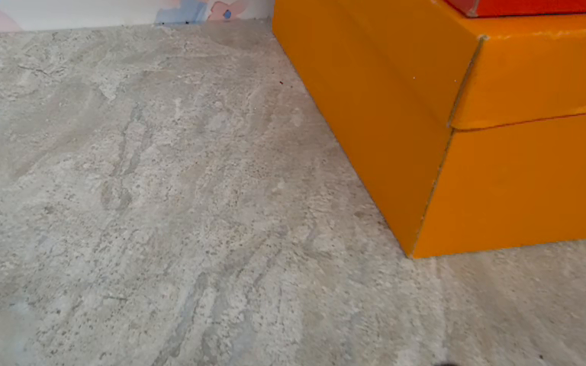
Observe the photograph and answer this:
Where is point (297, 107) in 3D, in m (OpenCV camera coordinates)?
(0.001, -0.050, 0.362)

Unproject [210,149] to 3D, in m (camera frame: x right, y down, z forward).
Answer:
(-0.053, -0.020, 0.318)

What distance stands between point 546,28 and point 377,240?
122 millimetres

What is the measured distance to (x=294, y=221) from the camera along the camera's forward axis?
285 millimetres

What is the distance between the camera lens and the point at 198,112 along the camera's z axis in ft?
1.13

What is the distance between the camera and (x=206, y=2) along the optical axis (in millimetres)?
466

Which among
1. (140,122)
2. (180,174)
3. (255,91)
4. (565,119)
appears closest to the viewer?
(565,119)

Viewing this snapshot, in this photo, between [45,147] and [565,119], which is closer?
[565,119]

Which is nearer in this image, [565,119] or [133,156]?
[565,119]

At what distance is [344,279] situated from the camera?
264mm

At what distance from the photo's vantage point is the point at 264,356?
229 mm

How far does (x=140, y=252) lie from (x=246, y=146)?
0.10 meters

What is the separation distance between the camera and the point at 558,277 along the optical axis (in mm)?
285

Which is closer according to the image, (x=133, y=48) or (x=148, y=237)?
(x=148, y=237)

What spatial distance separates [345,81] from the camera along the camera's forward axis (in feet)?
1.04

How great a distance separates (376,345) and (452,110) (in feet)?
0.32

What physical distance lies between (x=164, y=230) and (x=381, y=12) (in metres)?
0.15

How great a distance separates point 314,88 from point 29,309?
22.8cm

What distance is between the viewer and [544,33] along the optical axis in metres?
0.21

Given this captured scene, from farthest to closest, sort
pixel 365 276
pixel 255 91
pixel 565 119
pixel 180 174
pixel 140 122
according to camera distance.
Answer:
pixel 255 91
pixel 140 122
pixel 180 174
pixel 365 276
pixel 565 119

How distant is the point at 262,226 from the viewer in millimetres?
280

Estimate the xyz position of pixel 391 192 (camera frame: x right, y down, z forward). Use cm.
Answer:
(4.7, 0.2, 28.6)

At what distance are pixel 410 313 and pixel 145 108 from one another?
19.8 centimetres
